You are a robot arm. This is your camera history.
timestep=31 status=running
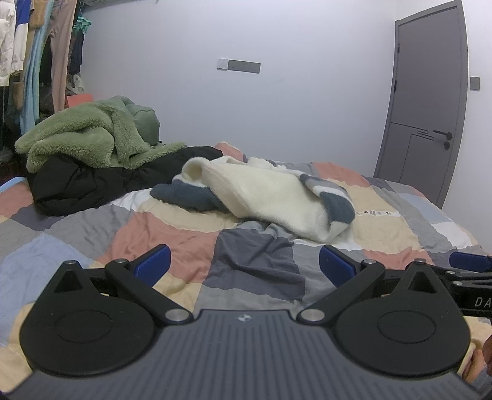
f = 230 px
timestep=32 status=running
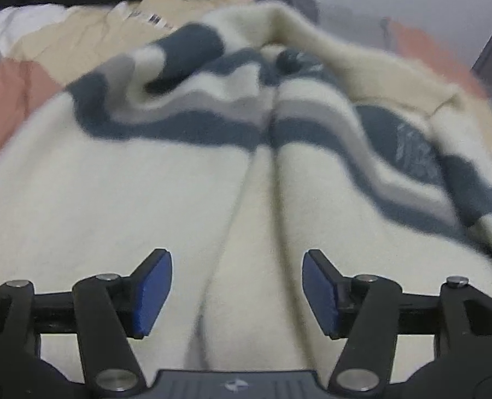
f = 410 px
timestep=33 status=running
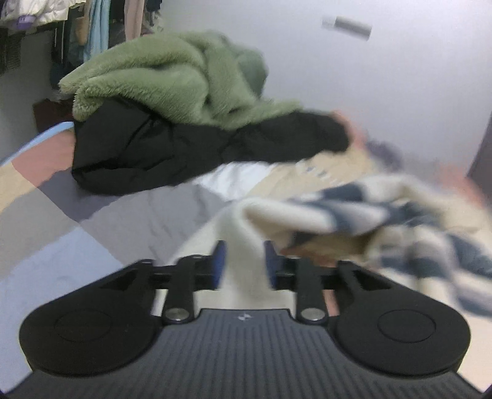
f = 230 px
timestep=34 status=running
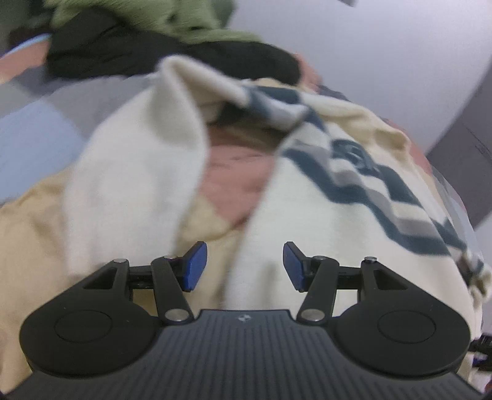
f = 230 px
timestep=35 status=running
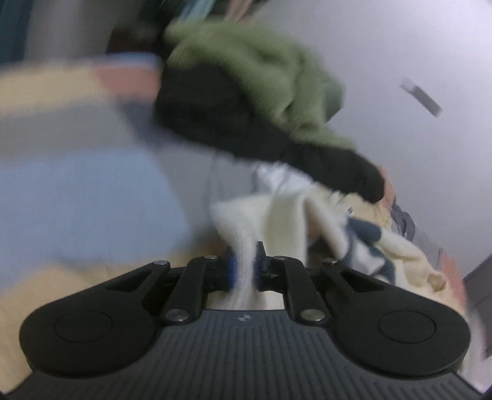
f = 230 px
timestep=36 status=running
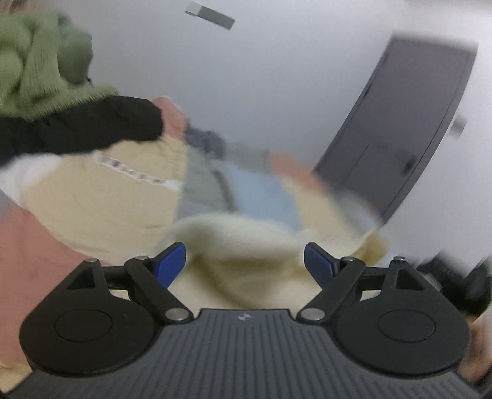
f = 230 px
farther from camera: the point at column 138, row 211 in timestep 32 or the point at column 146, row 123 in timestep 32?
point at column 146, row 123 in timestep 32
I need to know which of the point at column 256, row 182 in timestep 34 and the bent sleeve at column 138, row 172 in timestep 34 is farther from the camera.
point at column 256, row 182 in timestep 34
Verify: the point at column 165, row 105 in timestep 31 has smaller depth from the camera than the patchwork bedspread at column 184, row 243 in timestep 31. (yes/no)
No.
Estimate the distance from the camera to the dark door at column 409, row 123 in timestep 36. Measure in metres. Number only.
1.32
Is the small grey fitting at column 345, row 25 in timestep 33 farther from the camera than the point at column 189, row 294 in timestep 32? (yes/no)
Yes.
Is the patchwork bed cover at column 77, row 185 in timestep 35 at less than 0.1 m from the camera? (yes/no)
No.
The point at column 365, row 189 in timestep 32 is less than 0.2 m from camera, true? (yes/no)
No.
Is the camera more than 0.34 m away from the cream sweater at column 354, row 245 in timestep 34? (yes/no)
No.
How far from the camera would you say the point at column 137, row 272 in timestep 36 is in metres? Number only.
0.08
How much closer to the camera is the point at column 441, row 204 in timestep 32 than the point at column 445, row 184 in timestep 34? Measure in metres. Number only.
0.35
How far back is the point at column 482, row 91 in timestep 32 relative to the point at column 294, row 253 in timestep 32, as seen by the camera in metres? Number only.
0.53
